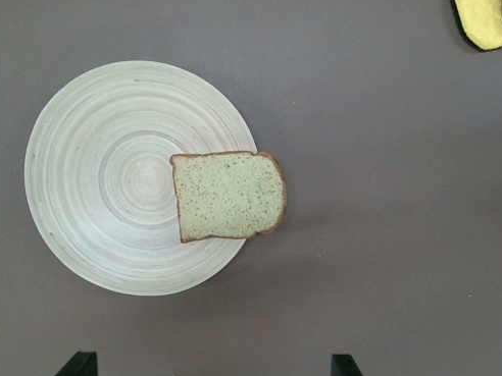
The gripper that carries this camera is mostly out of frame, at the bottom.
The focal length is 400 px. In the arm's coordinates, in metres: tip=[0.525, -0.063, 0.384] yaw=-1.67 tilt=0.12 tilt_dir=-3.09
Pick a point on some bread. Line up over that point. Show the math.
Bread: at (230, 192)
Where the gripper would land: (227, 205)
Gap right in the picture ~ 0.004 m
Gap up in the picture ~ 0.017 m
Picture right, in the arm's axes = (cos(yaw), sin(yaw)) = (cos(-1.67), sin(-1.67)) = (-0.099, -0.995)
Picture up, in the arm's axes = (-sin(yaw), cos(yaw)) = (0.995, -0.099)
Move = gap right * picture right + gap up * picture up = 0.004 * (-0.099, -0.995) + 0.017 * (0.995, -0.099) = (0.017, -0.006) m
Goal = tip + move = (0.525, -0.063) + (0.017, -0.006) = (0.542, -0.069) m
Length of the move = sqrt(0.017**2 + (-0.006)**2) = 0.018 m
Lined up before the move (within 0.02 m)? 0.018 < 0.02, so yes
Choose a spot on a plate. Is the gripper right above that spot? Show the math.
Plate: at (105, 137)
Where the gripper would land: (227, 205)
Gap right in the picture ~ -0.156 m
Gap up in the picture ~ 0.087 m
Picture right, in the arm's axes = (cos(yaw), sin(yaw)) = (cos(-1.67), sin(-1.67)) = (-0.099, -0.995)
Picture up, in the arm's axes = (-sin(yaw), cos(yaw)) = (0.995, -0.099)
Move = gap right * picture right + gap up * picture up = -0.156 * (-0.099, -0.995) + 0.087 * (0.995, -0.099) = (0.102, 0.147) m
Goal = tip + move = (0.525, -0.063) + (0.102, 0.147) = (0.627, 0.084) m
Length of the move = sqrt(0.102**2 + 0.147**2) = 0.179 m
Lined up (within 0.02 m)? 0.179 >= 0.02, so no
